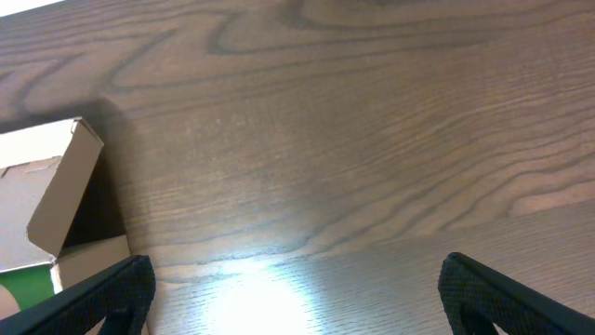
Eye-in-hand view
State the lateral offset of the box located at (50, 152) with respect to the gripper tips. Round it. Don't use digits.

left: twenty-six centimetres

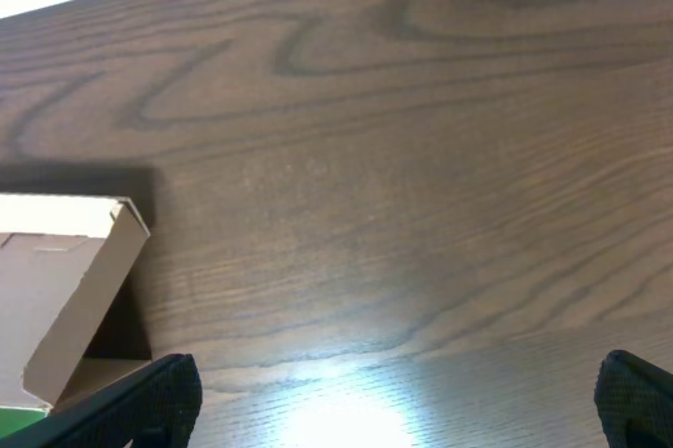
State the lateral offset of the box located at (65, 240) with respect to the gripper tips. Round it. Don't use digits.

left: twenty-six centimetres

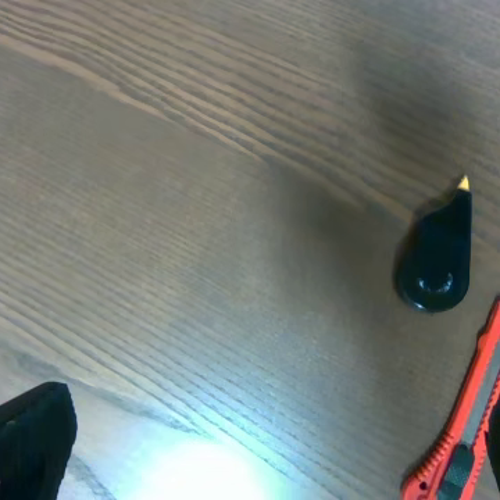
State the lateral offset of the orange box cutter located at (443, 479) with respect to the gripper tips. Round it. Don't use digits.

right: ten centimetres

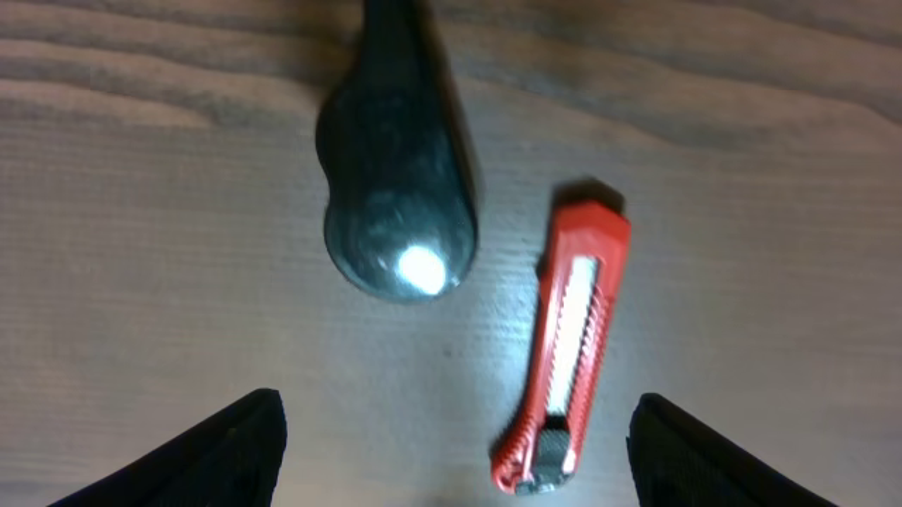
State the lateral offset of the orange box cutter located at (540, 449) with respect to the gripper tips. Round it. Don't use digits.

right: four centimetres

